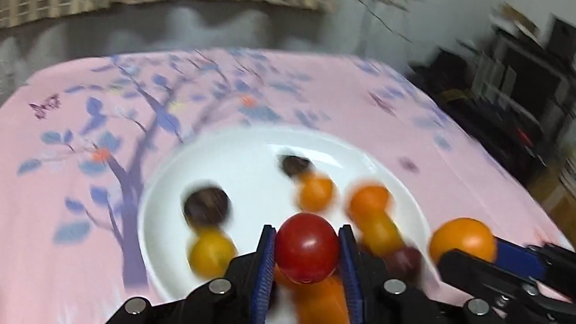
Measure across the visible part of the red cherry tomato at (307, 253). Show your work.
Actual size ~ 2.9 cm
Edge pixels: (307, 213), (307, 283)
Apparent size = 283 - 213 = 70 px
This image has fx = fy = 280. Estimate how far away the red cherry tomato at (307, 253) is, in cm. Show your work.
Depth = focal length * actual size / apparent size = 280 * 2.9 / 70 = 11.6 cm
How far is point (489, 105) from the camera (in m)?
0.955
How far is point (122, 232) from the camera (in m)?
0.203
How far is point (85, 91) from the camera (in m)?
0.342
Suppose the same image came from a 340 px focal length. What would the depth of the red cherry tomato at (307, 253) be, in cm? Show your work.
Depth = focal length * actual size / apparent size = 340 * 2.9 / 70 = 14.1 cm
